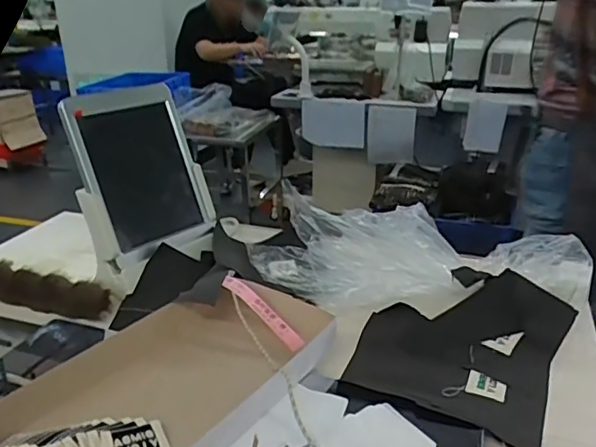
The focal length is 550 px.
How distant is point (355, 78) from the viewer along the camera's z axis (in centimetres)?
238.5

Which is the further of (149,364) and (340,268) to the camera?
(340,268)

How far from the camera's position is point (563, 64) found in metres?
1.224

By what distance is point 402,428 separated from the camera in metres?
0.455

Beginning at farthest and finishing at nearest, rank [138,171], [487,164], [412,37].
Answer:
[487,164]
[412,37]
[138,171]

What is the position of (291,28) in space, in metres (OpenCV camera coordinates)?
(-0.023, -0.757, 2.121)

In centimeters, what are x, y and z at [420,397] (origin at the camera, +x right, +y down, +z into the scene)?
(10.9, 15.5, 48.7)

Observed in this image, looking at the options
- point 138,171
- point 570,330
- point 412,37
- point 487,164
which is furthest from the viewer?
point 487,164

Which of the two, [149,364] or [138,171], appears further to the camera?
[138,171]

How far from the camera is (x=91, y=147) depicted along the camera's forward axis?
0.630 meters

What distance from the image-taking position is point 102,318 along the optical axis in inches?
24.66

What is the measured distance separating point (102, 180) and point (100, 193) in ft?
0.057

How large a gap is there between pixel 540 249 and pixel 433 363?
0.205 metres

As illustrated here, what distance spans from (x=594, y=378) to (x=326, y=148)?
6.461 ft

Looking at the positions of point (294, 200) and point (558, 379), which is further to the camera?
point (294, 200)

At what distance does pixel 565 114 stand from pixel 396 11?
896mm

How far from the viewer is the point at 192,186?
716 mm

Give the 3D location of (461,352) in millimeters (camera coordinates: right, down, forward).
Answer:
(173, 136, 577)

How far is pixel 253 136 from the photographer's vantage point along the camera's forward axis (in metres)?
2.754

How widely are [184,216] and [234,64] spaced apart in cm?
213.8

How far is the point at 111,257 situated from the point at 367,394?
0.342 metres

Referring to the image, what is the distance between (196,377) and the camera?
525 millimetres

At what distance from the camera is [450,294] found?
0.607m
